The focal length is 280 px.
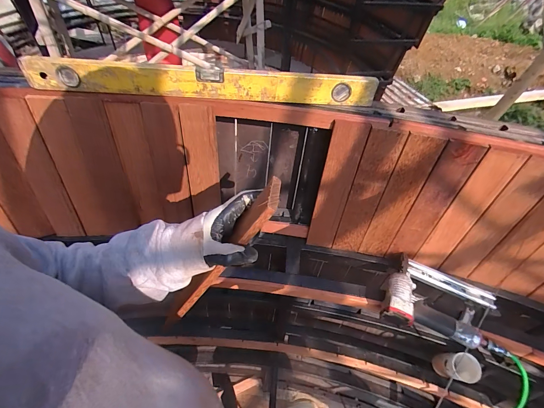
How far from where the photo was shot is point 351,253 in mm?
719

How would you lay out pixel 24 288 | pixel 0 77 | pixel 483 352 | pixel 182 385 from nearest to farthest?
pixel 24 288, pixel 182 385, pixel 0 77, pixel 483 352

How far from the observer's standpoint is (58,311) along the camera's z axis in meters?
0.224

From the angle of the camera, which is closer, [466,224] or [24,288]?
[24,288]

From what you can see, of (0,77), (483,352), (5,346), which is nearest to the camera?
(5,346)

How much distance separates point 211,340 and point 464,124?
0.813 metres

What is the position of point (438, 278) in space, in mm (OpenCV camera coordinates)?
(383, 172, 647)

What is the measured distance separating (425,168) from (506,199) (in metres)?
0.169

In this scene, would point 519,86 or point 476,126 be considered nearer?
point 476,126

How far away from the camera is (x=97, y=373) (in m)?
0.212

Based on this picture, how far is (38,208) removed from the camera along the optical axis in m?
0.629

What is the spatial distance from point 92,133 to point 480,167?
0.739 m

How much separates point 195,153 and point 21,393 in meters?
0.463

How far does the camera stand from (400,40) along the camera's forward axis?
210.4 centimetres

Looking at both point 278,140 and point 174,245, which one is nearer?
point 174,245

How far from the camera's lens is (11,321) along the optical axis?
0.626 ft

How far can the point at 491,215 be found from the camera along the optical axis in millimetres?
576

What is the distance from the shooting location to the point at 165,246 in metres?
0.354

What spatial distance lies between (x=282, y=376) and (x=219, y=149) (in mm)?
1010

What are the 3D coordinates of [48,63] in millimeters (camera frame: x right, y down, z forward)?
(-378, -239, 477)

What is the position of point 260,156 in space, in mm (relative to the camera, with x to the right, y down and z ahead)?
(-27, -112, 658)

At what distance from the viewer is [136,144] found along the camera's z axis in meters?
0.570

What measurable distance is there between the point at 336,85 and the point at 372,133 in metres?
0.110
